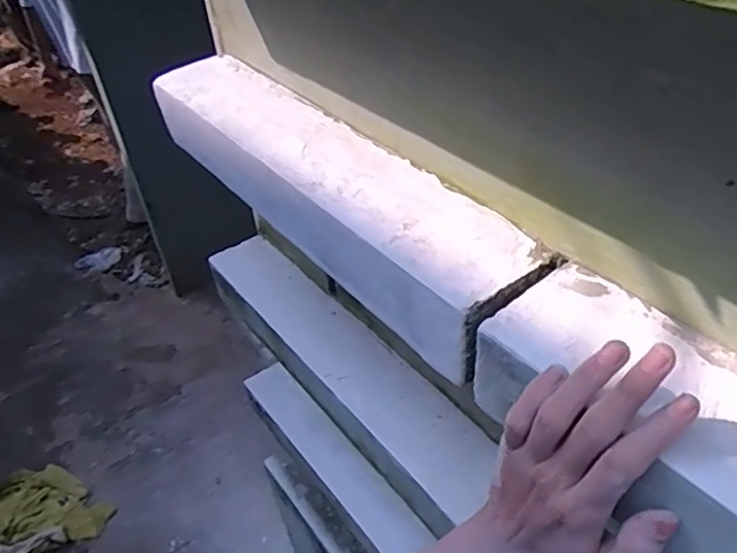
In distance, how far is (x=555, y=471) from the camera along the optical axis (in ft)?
1.05

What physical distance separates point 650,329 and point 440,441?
12.70 inches

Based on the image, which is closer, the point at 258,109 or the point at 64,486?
the point at 258,109

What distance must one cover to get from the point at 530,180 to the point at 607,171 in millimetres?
63

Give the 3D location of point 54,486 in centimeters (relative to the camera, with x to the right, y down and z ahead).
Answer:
(-93.1, 62.3, 178.7)

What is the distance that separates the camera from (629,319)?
1.170 feet

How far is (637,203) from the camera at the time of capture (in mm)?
337

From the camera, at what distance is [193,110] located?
62.5 centimetres

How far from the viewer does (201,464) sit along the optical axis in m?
1.87

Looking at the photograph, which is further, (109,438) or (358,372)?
(109,438)

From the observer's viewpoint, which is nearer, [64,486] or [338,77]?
[338,77]

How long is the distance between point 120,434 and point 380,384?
61.33 inches

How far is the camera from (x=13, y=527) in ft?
5.46

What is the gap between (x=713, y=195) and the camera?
29.9 centimetres

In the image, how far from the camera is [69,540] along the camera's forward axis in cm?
167.3

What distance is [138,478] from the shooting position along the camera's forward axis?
72.33 inches

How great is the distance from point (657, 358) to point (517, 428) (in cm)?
8.9

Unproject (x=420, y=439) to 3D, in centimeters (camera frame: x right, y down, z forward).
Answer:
(5.4, 16.9, 62.7)

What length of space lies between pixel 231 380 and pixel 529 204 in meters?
1.82

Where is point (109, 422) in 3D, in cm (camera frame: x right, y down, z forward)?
(-84.8, 48.0, 197.7)

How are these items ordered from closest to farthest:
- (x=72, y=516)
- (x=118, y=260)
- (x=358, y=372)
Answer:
(x=358, y=372), (x=72, y=516), (x=118, y=260)

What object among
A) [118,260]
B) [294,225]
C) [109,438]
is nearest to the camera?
[294,225]

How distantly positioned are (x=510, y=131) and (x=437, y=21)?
3.44 inches
